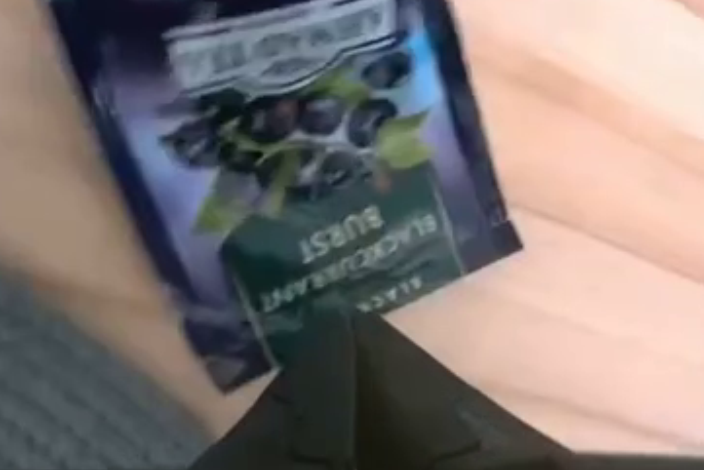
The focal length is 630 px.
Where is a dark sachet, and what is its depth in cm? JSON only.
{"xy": [283, 112], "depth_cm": 9.6}
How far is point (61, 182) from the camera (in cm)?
10.2
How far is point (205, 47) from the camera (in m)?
0.089
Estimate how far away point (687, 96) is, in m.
0.132
